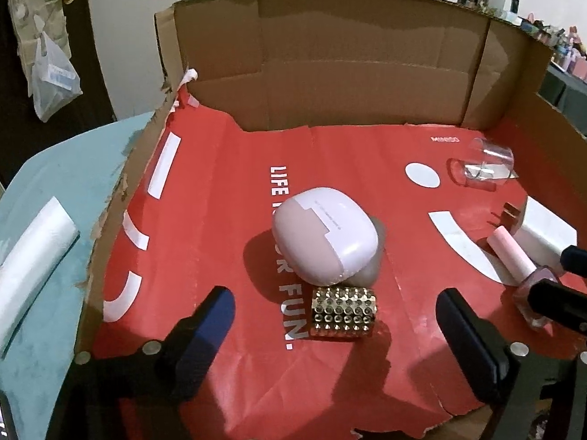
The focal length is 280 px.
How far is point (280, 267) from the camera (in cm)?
15.8
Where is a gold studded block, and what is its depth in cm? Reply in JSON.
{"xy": [344, 312], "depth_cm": 12.2}
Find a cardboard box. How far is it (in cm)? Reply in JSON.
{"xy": [336, 64], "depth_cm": 21.2}
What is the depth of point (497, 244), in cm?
16.5
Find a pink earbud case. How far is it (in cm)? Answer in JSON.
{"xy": [325, 240], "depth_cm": 12.0}
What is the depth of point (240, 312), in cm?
13.7
